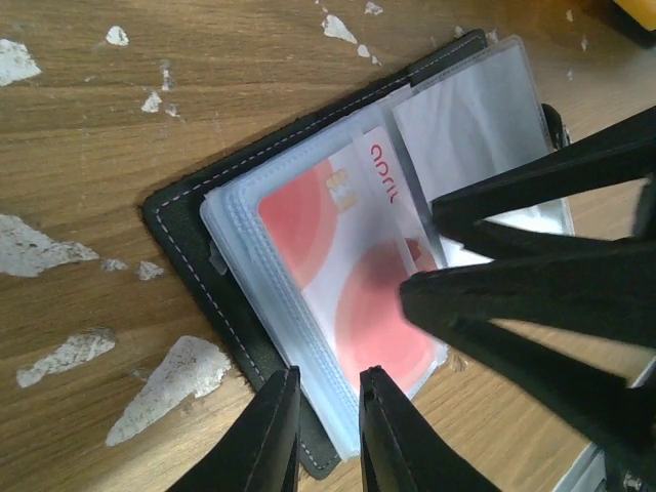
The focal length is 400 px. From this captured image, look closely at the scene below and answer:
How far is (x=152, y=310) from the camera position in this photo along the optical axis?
10.1cm

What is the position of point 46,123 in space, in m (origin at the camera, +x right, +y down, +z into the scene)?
(-0.061, -0.028, 0.086)

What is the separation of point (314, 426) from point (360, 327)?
0.110ft

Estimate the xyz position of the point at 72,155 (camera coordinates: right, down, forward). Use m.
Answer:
(-0.057, -0.021, 0.089)

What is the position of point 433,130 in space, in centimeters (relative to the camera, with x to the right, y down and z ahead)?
(3.8, -4.3, 14.4)

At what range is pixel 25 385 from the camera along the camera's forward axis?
87mm

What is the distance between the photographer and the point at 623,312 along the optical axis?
7.0 cm

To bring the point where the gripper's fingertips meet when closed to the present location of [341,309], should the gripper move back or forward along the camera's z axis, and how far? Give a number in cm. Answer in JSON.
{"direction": "forward", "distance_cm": 2.5}

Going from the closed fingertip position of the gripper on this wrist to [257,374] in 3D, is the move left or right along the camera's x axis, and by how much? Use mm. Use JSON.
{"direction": "left", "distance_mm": 21}

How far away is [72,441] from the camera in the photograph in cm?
9.2

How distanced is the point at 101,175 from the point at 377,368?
7.8cm

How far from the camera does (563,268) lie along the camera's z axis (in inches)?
3.22

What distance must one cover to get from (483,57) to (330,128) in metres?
0.075

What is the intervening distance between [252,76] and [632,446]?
132 millimetres

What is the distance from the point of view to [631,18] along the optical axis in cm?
27.4

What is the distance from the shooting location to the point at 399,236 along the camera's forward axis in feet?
0.438

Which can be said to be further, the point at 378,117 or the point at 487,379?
the point at 487,379

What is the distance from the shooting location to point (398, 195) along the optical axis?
0.133 metres

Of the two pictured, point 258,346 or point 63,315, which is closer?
point 63,315

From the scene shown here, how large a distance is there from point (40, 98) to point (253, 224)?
53 millimetres

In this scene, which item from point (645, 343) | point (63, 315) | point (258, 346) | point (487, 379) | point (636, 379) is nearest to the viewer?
point (645, 343)

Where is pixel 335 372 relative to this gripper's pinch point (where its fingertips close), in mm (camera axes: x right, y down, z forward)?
(2, 2, 24)

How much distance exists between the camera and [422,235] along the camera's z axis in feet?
0.466

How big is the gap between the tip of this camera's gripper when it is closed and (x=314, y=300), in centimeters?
2.8

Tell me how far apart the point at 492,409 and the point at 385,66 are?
16.6 cm

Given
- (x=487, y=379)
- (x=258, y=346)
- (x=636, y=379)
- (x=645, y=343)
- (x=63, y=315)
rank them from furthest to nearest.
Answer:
(x=636, y=379), (x=487, y=379), (x=258, y=346), (x=63, y=315), (x=645, y=343)
